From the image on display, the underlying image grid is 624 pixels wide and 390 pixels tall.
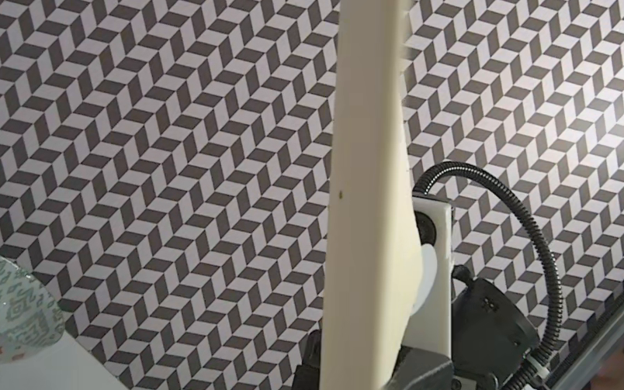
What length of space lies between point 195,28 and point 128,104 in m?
0.131

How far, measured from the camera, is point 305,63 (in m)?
0.712

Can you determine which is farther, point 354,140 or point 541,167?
point 541,167

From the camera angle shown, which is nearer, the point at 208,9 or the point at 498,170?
the point at 208,9

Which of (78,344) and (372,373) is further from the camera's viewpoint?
(78,344)

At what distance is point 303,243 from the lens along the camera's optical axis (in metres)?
0.736

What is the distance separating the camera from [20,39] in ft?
2.215

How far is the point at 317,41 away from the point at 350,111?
0.650 m

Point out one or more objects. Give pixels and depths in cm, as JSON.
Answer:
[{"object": "envelope", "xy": [369, 154], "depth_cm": 8.0}]

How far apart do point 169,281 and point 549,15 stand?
64.6cm

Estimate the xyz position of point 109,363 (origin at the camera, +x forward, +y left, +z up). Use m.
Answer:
(0.711, 0.269, -0.211)

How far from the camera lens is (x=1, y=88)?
0.678m

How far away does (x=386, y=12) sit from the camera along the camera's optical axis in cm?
7.4

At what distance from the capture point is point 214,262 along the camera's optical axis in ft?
2.369

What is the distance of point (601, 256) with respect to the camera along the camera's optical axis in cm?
78.2

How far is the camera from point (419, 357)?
240 millimetres

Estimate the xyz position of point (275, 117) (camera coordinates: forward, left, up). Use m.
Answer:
(0.714, 0.046, 0.100)

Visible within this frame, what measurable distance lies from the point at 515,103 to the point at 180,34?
48.0cm
